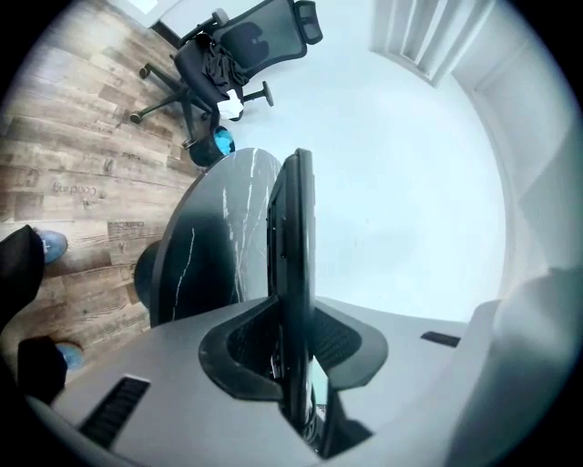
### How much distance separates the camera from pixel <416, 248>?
25.5 inches

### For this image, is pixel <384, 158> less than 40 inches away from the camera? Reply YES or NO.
YES

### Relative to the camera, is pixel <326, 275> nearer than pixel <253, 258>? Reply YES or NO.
NO

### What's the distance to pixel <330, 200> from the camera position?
30.1 inches

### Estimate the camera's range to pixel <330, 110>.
28.4 inches

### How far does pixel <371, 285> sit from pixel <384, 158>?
30.4 inches

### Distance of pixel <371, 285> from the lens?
28.5 inches

